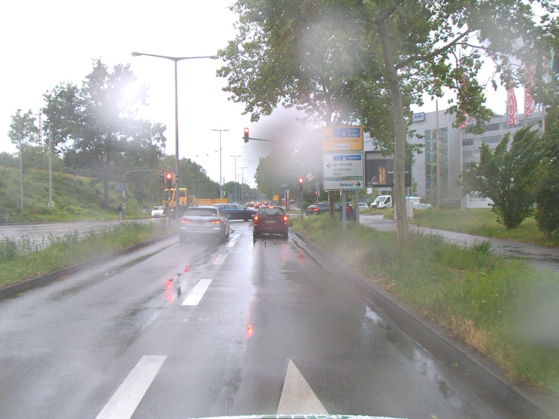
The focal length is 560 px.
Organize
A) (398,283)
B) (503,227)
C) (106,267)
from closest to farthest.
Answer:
(398,283)
(106,267)
(503,227)

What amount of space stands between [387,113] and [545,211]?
27.6 ft

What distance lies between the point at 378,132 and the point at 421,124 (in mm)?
4943

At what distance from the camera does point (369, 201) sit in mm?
26750

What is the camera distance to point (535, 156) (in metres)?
25.5

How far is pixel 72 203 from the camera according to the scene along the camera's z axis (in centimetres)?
7182

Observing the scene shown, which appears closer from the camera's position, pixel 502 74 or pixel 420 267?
pixel 420 267

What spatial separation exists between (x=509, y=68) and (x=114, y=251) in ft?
39.7

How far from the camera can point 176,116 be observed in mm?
34921

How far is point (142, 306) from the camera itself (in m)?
8.48

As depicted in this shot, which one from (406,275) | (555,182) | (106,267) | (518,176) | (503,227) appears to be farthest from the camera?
(503,227)

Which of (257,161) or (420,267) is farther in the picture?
(257,161)

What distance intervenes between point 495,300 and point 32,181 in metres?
76.6

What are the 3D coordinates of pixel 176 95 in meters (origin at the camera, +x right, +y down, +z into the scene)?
(-6.38, -6.70, 34.82)

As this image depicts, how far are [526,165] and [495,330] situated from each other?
2289 centimetres

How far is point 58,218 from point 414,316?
54.8 meters

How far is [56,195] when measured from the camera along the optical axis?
72.2 metres

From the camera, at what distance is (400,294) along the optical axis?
8.79 m

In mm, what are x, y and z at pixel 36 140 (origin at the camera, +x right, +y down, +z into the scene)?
(-28115, -7583, 65102)

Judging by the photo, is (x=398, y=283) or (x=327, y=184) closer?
(x=398, y=283)

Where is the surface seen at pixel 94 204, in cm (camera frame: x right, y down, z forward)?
(-2423, -58, 7359)

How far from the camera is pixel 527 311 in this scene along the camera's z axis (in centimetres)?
602

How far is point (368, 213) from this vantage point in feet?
87.9
